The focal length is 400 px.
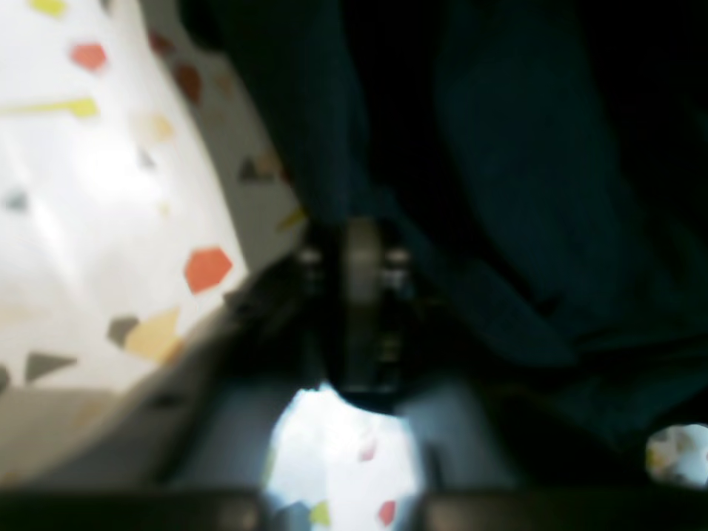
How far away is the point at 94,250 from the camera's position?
0.096 meters

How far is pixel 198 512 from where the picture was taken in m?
0.037

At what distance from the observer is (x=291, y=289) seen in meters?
0.092

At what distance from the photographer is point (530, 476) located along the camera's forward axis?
51mm

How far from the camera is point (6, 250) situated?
87 mm

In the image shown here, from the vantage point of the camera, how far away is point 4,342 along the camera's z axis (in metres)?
0.085

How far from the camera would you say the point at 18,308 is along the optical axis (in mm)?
87
